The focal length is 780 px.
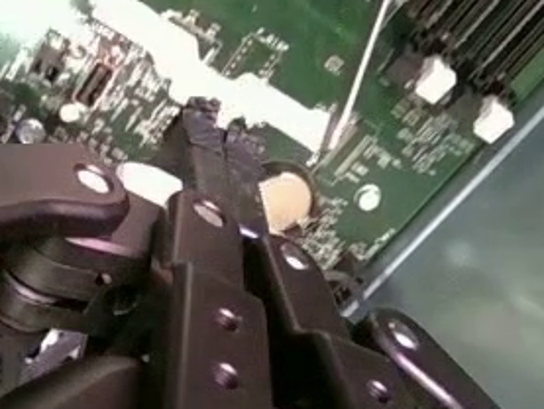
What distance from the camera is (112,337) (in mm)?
114

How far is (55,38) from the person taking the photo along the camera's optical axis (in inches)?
7.97

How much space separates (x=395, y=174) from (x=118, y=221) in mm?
140

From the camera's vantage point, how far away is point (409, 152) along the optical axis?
235 mm

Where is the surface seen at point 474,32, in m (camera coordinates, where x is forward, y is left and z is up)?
(0.215, -0.052, 0.045)

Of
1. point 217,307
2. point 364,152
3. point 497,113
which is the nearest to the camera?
point 217,307

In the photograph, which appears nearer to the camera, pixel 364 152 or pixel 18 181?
pixel 18 181

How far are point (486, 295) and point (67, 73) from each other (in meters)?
0.12

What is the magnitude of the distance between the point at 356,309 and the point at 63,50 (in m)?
0.12

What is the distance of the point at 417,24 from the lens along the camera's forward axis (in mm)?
212

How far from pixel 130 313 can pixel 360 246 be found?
0.14 m

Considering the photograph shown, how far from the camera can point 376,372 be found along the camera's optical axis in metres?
0.10

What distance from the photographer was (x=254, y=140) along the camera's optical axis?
16.3 cm

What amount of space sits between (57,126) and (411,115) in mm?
100

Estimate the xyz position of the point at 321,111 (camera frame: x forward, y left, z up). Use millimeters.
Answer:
(223, -13, 26)

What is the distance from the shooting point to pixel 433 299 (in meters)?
0.23

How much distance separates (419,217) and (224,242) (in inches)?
5.41

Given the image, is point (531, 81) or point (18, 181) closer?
point (18, 181)

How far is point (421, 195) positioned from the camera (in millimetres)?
244

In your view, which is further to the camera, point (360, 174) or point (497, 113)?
point (360, 174)

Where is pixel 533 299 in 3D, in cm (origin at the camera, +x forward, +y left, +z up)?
(19.6, -6.1, -2.3)

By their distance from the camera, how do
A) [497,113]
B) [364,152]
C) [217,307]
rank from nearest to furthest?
1. [217,307]
2. [497,113]
3. [364,152]

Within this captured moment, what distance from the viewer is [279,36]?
211 mm
